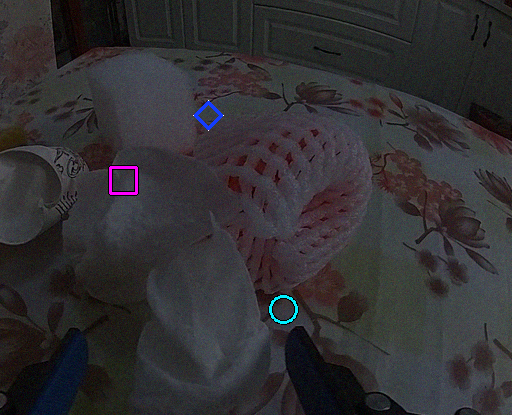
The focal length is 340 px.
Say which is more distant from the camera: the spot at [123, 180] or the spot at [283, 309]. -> The spot at [283, 309]
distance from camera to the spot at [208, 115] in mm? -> 273 millimetres
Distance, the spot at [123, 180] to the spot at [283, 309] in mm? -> 93 millimetres
